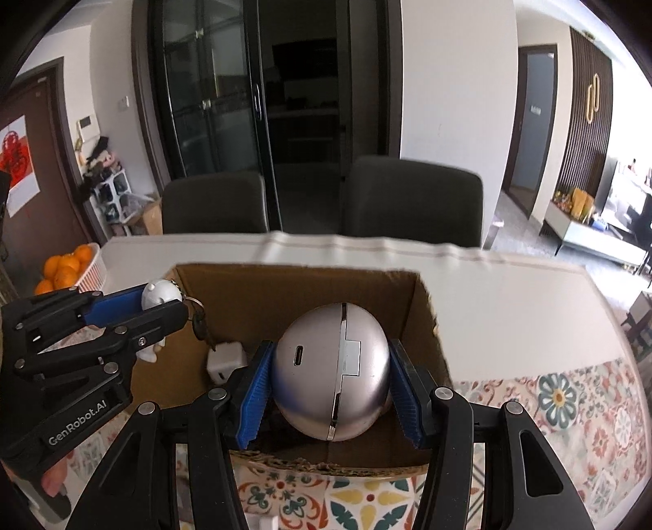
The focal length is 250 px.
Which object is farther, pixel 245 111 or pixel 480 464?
pixel 245 111

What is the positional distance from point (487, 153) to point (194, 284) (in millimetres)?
1409

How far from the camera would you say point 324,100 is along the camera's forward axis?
2.627 metres

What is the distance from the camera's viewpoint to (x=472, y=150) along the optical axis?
3.324 ft

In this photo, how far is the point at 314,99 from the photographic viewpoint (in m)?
2.623

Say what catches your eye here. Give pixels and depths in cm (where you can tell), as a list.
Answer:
- patterned cloth [570, 408]
- white charger plug [226, 361]: 24.2 cm
- key ring [195, 302]

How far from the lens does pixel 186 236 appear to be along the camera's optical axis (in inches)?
22.26

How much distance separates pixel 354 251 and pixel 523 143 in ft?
11.753

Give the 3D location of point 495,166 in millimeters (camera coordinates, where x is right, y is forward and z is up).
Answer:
(899, 1040, 617)

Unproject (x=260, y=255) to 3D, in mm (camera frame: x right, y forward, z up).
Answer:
(-137, 485, 51)

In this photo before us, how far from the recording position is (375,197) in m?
0.630

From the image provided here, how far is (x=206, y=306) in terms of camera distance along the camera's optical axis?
252mm

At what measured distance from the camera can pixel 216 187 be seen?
1.841 feet

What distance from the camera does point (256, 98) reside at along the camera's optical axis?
1066 mm

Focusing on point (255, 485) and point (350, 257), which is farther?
point (350, 257)

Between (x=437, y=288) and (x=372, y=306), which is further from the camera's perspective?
(x=437, y=288)

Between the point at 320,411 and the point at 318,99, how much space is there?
137.04 inches

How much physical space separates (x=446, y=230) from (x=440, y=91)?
32.31 inches
